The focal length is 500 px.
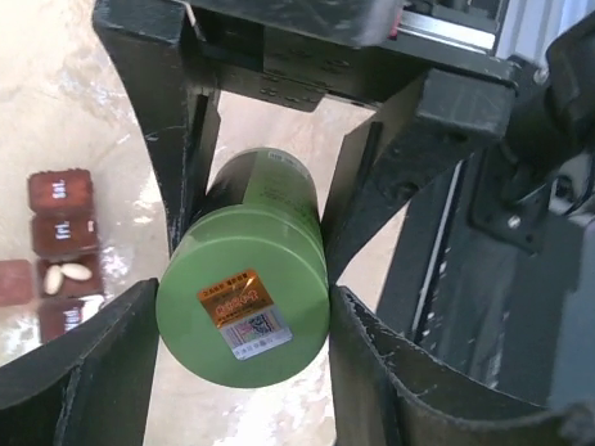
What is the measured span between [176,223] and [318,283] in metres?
0.065

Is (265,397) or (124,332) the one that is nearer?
(124,332)

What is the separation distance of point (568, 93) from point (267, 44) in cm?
31.2

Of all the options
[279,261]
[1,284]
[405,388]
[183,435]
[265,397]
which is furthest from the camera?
[265,397]

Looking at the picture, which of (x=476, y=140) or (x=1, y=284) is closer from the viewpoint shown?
(x=476, y=140)

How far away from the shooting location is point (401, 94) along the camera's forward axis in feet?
0.439

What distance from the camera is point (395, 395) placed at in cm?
7.6

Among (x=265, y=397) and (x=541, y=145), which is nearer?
(x=265, y=397)

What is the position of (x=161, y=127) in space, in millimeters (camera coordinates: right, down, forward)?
(-41, -28, 147)

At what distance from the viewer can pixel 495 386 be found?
1.267 ft

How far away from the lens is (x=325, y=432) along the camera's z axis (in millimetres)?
345

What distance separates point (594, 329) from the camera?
43.1 cm

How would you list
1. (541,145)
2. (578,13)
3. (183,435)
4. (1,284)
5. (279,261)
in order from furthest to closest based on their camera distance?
1. (578,13)
2. (541,145)
3. (183,435)
4. (1,284)
5. (279,261)

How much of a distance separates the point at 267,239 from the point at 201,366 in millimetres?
45

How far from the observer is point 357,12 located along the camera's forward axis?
65 mm

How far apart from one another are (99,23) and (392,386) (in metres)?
0.096

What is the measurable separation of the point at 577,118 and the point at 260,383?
317 millimetres

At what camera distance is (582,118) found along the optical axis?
35.6 centimetres

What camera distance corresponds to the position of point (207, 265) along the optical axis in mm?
134

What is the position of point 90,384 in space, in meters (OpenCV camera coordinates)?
(-0.036, 0.028, 0.086)

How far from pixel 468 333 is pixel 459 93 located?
318 millimetres

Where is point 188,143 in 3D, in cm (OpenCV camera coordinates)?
(-3.4, -2.4, 15.2)

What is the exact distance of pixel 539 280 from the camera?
16.93 inches
